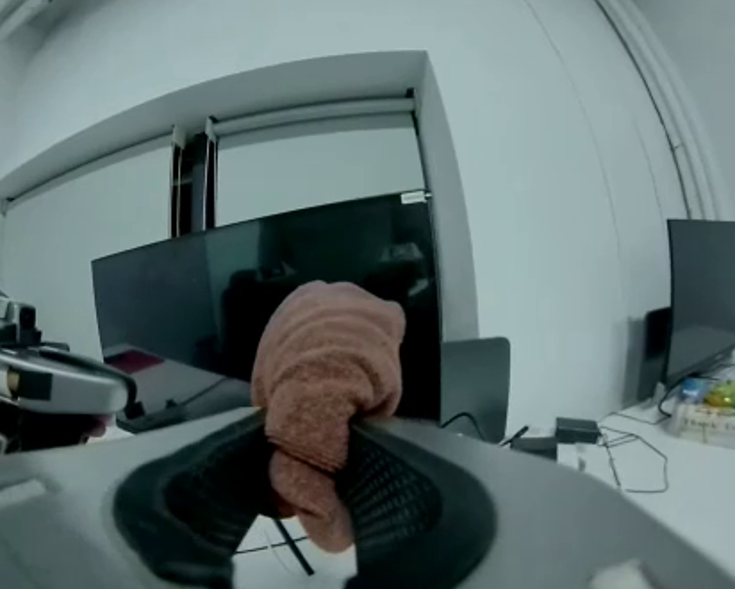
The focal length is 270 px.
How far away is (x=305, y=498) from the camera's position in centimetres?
8.3

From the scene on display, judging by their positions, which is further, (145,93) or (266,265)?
(145,93)

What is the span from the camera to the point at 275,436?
8.5 centimetres

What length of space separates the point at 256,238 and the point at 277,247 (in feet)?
0.106

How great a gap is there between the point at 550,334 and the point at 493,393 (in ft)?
0.830

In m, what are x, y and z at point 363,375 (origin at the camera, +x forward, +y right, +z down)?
(0.101, -0.001, 0.031)

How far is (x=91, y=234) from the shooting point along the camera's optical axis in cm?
68.2

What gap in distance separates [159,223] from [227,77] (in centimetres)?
52.9

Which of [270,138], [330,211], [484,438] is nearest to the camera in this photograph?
[330,211]

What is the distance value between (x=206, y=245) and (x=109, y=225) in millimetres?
838

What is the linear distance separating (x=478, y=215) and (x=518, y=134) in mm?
287

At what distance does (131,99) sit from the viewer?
1.765 feet

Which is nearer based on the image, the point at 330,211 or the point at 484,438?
the point at 330,211

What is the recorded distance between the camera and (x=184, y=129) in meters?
0.735

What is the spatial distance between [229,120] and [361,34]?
52.2cm

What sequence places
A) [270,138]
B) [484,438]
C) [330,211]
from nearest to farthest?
[330,211]
[484,438]
[270,138]

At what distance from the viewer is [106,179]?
0.682 meters

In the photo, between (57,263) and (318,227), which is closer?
(318,227)

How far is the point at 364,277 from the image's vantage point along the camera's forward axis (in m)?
0.285

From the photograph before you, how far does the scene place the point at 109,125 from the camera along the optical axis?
0.566 meters

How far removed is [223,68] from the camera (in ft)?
1.863

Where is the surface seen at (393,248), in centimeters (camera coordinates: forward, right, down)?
(27.7, 2.7, -4.6)

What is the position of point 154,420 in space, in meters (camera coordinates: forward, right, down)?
(0.371, -0.374, 0.241)
